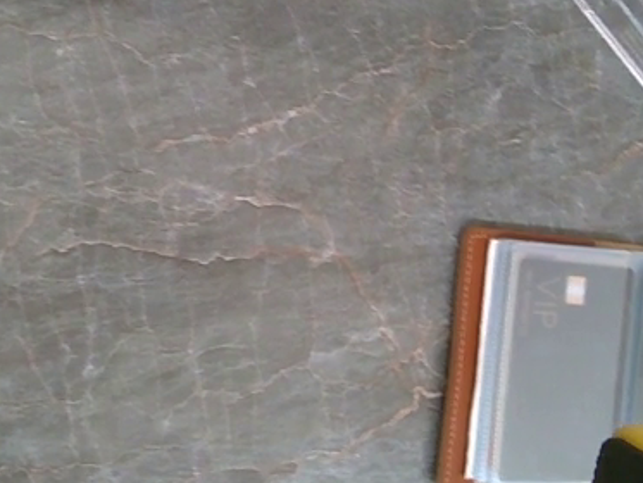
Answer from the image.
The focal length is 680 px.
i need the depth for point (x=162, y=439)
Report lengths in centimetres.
Approximately 24.0cm.

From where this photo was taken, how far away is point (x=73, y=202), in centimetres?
Approximately 22.4cm.

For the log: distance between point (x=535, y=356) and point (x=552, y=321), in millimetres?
Approximately 15mm.

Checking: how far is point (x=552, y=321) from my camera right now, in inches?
Approximately 10.8in.

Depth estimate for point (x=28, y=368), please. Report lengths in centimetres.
Approximately 22.4cm.

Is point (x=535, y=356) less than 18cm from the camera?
No.

